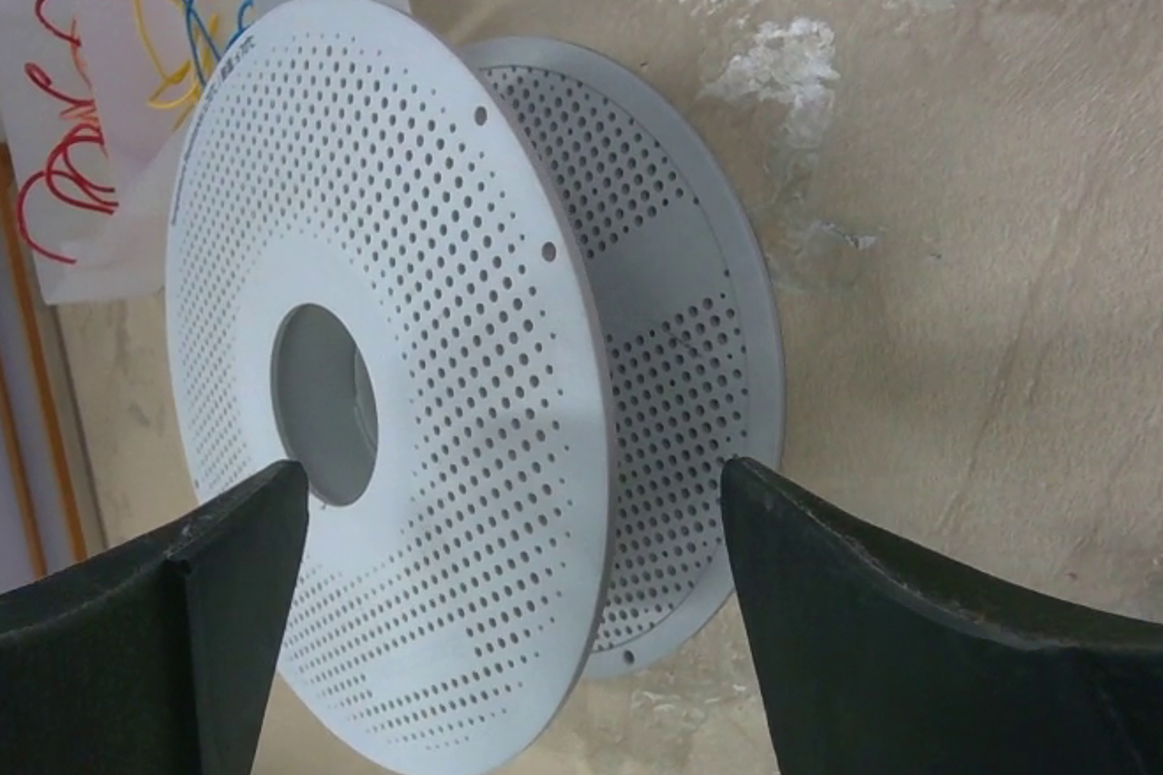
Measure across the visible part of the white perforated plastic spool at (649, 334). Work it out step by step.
Real size: about 15.3 cm
Endpoints: (593, 51), (707, 620)
Size in the image = sqrt((707 - 593)^2 + (620 - 51)^2) = 580 px
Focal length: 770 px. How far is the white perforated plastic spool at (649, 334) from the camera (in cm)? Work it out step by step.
Distance from the camera = focal length * real size / size in the image = 770 * 15.3 / 580 = 20.3 cm
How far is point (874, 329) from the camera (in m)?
0.162
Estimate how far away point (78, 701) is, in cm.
7.2
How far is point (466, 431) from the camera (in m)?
0.159
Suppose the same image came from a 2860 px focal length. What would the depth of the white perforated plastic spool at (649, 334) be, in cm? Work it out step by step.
Distance from the camera = focal length * real size / size in the image = 2860 * 15.3 / 580 = 75.4 cm
